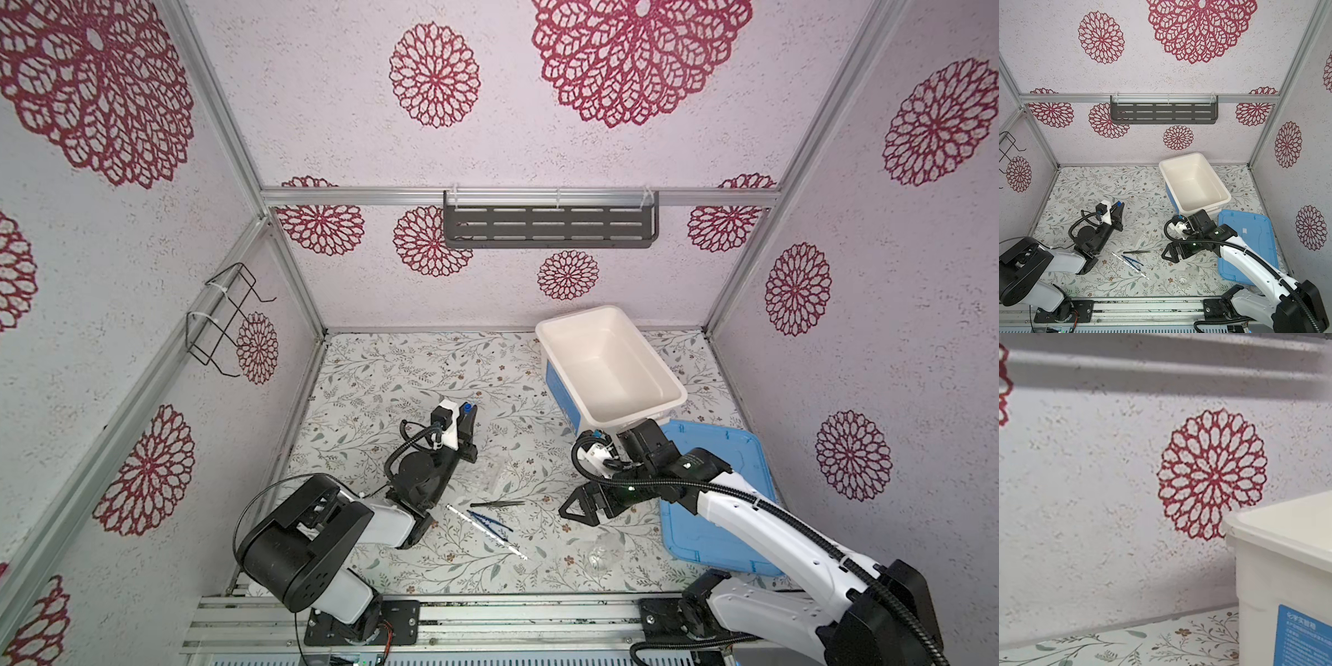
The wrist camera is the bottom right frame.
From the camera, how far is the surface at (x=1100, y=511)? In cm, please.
About 55.2 cm
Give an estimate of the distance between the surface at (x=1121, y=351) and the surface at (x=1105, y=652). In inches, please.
About 12.7 in
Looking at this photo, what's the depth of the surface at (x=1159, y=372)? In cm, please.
About 54.1 cm
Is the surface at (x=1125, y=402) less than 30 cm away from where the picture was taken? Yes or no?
No
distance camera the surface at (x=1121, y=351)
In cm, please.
About 52.0 cm
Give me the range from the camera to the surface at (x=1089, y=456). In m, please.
About 0.532 m
